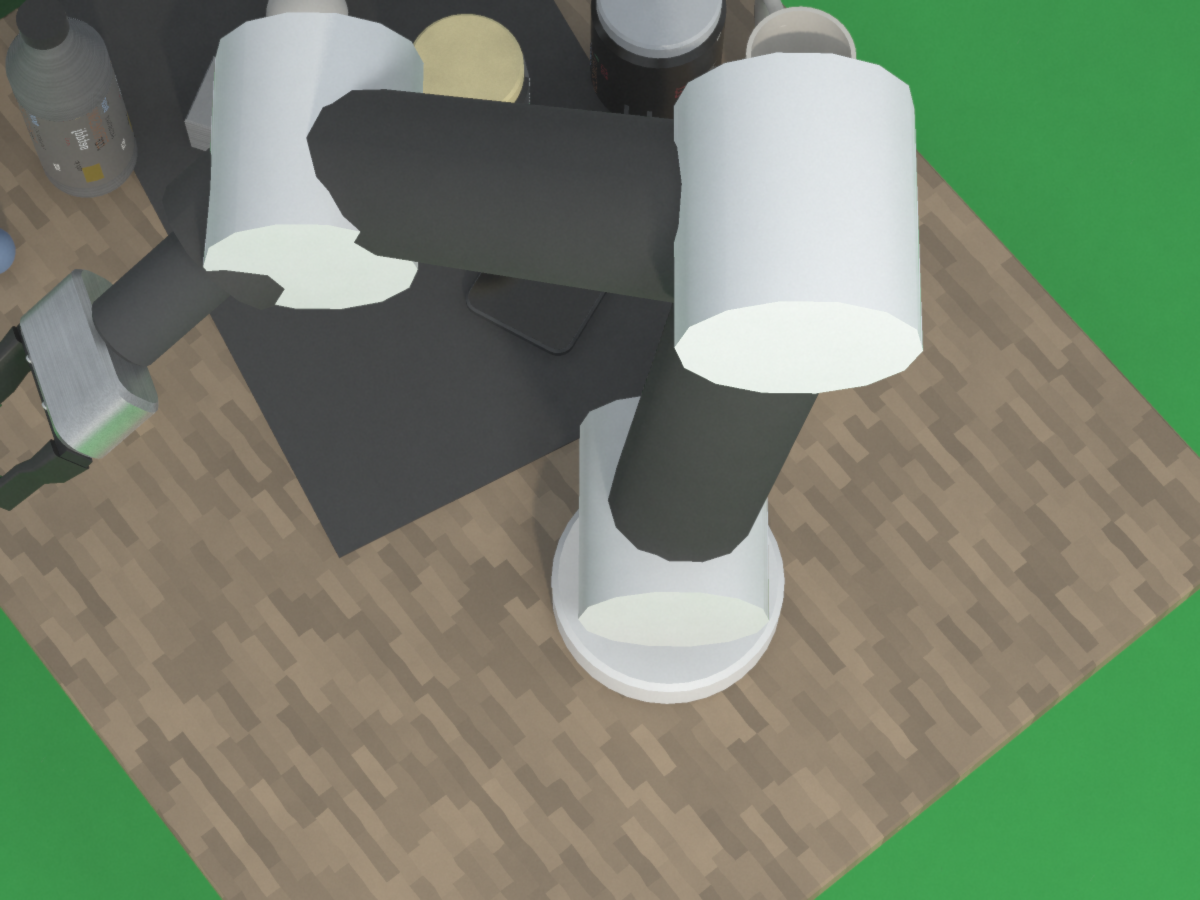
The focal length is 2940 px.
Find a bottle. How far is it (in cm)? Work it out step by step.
Pixel: (70, 101)
Opposite edges: (21, 112), (116, 80)
Apparent span = √((116 − 21)² + (112 − 80)²) = 100 px
Physical span ≈ 6.2 cm
Distance = focal length × physical span / apparent span = 2940 × 6.2 / 100 = 182.3 cm
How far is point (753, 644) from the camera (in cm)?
179.0
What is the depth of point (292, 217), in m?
1.46
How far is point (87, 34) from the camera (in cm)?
180.2
